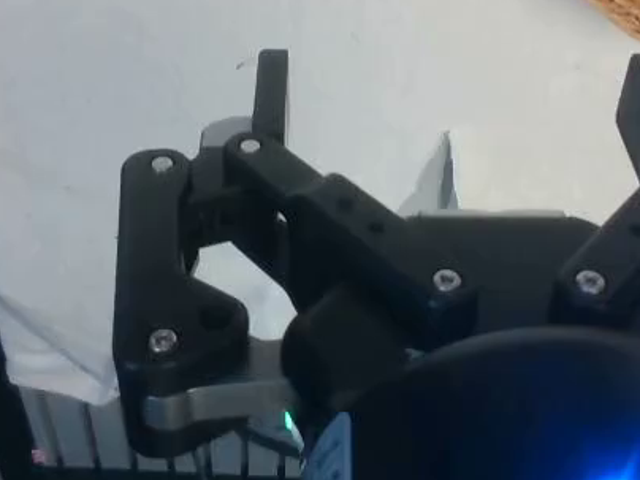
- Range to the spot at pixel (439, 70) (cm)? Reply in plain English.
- Along the camera's viewing axis, the spot at pixel (439, 70) is 65.3 centimetres out.
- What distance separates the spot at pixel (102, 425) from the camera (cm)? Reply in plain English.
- Along the camera's viewing axis, the spot at pixel (102, 425) is 103.0 centimetres out.
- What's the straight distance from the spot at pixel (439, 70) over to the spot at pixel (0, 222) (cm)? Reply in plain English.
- A straight line from the spot at pixel (439, 70) to the spot at pixel (0, 222) would be 38.3 centimetres long.
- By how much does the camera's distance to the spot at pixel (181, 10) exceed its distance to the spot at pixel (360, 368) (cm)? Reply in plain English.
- How much farther the spot at pixel (181, 10) is than the spot at pixel (360, 368) from the camera: 49.5 centimetres.
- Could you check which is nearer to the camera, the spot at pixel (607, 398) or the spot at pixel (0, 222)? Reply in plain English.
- Of the two, the spot at pixel (607, 398) and the spot at pixel (0, 222), the one nearest the camera is the spot at pixel (607, 398).
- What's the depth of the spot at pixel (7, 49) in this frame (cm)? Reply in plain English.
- Measured from the camera, the spot at pixel (7, 49) is 66.0 centimetres away.
